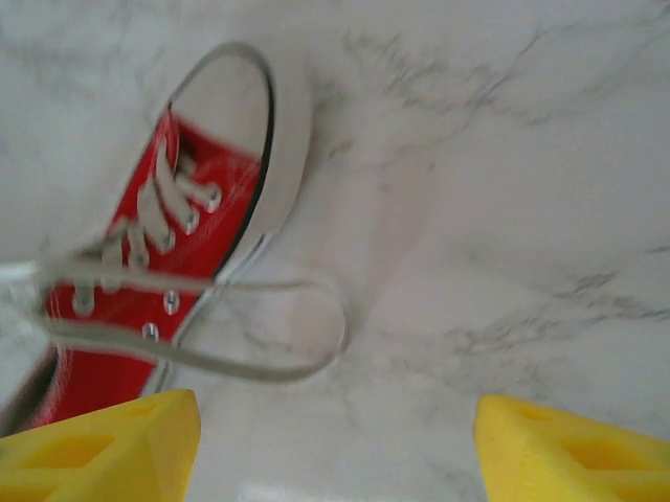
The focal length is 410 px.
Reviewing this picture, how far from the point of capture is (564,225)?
17.4cm

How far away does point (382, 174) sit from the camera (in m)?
0.205

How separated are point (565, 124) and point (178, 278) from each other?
18.8 cm

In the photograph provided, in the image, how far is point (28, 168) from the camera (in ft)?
0.989

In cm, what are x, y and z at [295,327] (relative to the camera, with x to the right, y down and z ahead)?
(-2.0, 3.8, 21.4)

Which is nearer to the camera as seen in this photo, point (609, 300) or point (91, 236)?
point (609, 300)

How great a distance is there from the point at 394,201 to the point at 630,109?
10.5 cm

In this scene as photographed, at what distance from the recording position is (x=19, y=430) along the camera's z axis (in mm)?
190

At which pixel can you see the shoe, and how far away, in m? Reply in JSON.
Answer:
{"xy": [200, 235], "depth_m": 0.194}

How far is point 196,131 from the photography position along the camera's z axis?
195 mm

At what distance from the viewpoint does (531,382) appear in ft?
0.568

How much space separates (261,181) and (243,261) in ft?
0.153

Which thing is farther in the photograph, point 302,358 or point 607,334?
point 302,358

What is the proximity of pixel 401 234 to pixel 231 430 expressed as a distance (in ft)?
0.454

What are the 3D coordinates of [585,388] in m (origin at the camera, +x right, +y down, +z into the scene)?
(0.102, 0.055, 0.166)

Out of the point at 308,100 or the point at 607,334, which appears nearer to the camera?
the point at 607,334

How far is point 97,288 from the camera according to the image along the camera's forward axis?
18.7 cm

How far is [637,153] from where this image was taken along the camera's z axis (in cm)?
16.7
